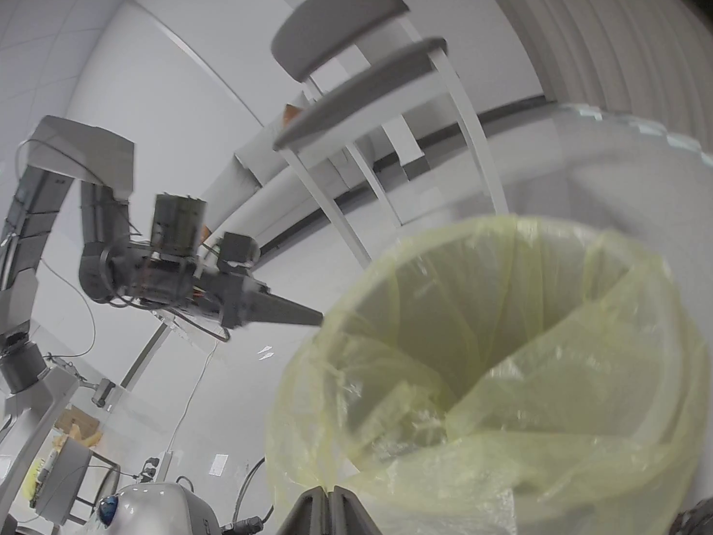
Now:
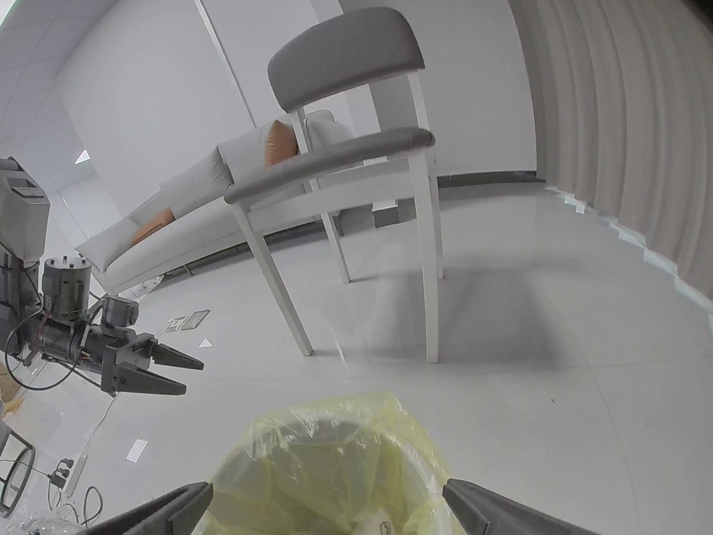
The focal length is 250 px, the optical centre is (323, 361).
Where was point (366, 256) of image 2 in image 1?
[410, 203]
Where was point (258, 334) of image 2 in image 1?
[325, 293]
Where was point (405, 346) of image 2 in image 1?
hidden
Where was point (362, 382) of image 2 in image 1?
hidden
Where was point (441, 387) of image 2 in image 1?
hidden
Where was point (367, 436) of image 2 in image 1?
[500, 234]
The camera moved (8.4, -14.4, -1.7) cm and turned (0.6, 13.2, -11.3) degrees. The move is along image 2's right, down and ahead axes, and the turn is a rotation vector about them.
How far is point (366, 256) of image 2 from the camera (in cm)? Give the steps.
In image 1: (410, 203)
Lens distortion: too large to triangulate
Depth by eye ≈ 101.8 cm
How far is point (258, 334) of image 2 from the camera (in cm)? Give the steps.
In image 1: (325, 293)
Lens distortion: small
Corrected for the turn = (325, 293) rotated by (-0.6, -13.2, 11.3) degrees = (280, 291)
Shift in y = 291 - 334 = -43 px
Pixels from centre = 291 - 361 = -70 px
Depth = (focal length * move down - pixels from centre * move ahead) / shift = (250 * (-14.4) - (-70) * (-1.7)) / (-43) = (-3600 - 119) / (-43) = -3719 / (-43) = 86.5 cm
